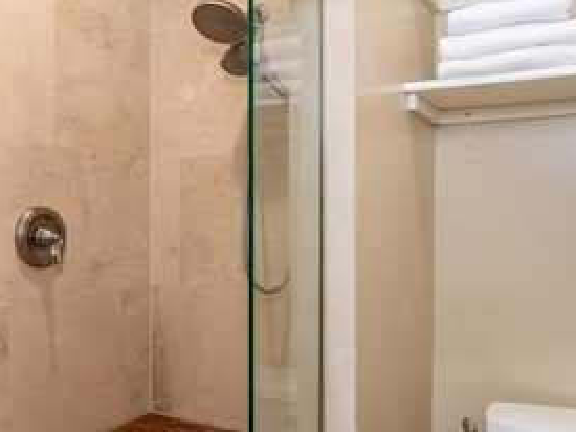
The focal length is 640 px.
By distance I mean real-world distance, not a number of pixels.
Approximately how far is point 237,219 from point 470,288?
0.80 m

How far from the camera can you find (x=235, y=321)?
208cm

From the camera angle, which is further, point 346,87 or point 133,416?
point 133,416

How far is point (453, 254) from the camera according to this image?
169 centimetres

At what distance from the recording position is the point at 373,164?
1253mm

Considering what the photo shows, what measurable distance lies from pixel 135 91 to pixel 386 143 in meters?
1.14

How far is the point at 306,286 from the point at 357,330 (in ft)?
0.44

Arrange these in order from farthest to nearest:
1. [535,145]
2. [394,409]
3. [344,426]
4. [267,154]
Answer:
[535,145], [394,409], [344,426], [267,154]

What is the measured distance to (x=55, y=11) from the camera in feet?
6.12

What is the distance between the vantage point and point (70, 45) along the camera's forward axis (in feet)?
6.28

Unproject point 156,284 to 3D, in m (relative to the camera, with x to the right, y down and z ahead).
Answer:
(-0.47, 0.24, 2.20)

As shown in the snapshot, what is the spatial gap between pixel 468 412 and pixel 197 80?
1.34 m

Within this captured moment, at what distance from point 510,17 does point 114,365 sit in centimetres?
150

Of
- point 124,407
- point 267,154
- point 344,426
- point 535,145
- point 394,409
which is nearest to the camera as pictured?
point 267,154

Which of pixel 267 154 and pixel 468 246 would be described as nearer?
pixel 267 154

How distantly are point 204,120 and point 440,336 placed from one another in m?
1.05

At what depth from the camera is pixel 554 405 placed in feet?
5.08

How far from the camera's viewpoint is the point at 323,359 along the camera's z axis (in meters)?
1.16

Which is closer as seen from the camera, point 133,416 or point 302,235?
point 302,235

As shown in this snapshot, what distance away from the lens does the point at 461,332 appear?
1.67 meters

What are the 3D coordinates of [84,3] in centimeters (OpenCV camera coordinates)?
(-63, -64, 198)

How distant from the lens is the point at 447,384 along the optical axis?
5.48ft

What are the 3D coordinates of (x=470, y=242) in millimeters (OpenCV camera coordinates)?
(465, 73, 1671)
